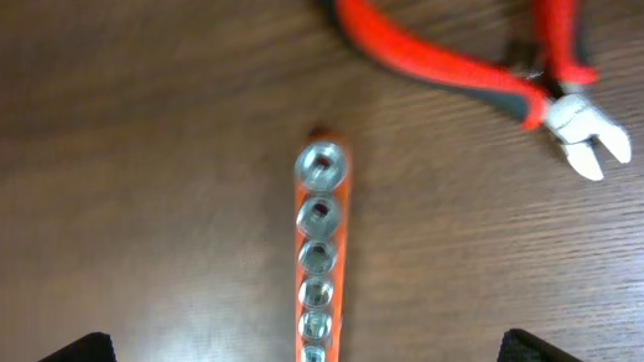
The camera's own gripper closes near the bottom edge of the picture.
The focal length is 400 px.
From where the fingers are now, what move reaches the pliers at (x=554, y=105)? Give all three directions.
Right 74 mm, up 48 mm, forward 51 mm.
